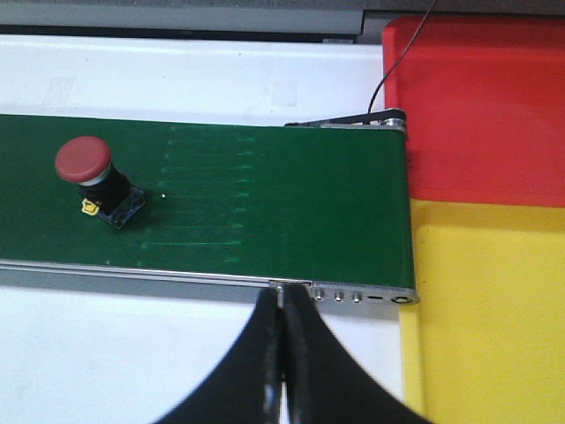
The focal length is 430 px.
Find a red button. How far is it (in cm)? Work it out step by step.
Position in the image: (85, 156)
Endpoints: (57, 171), (107, 146)
Size in pixels = sqrt((107 - 57)^2 + (171 - 146)^2) = 56 px
Physical size: about 3.7 cm
Distance from the camera = focal length * physical size / size in pixels = 430 * 3.7 / 56 = 28.4 cm
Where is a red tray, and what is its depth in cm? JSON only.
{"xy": [478, 84], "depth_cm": 50.9}
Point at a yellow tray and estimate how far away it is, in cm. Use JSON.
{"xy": [483, 337], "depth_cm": 36.4}
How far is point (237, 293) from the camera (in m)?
0.40
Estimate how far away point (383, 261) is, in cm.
33.2
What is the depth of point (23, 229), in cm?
35.9
